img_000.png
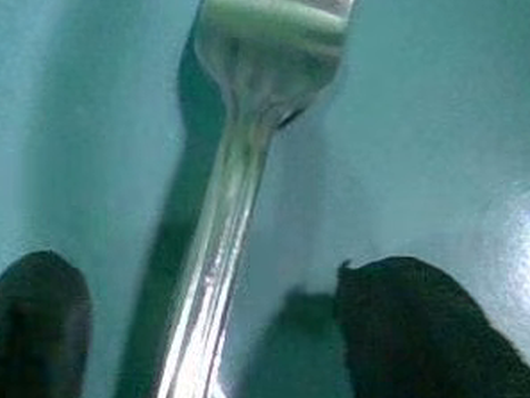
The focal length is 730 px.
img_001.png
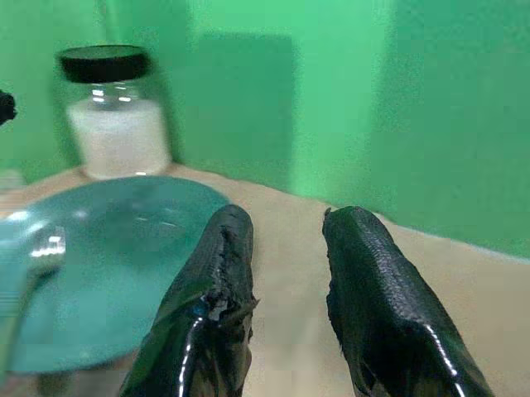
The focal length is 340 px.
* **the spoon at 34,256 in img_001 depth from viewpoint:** 296 mm
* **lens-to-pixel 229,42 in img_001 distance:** 368 mm
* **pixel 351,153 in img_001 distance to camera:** 358 mm
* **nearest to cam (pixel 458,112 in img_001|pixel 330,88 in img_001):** Pixel 458,112 in img_001
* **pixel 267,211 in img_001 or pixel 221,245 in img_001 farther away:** Pixel 267,211 in img_001
